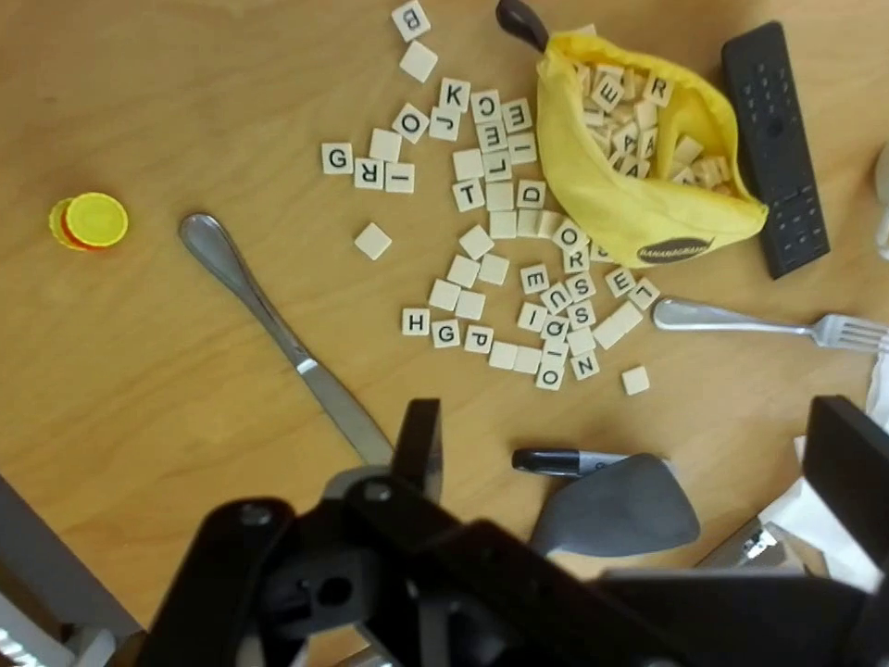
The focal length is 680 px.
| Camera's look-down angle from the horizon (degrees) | 73 |
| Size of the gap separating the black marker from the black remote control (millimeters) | 179 |
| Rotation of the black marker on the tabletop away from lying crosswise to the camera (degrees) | 6 |
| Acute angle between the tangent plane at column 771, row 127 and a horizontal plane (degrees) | 2 |
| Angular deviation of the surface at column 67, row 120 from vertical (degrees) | 90 |
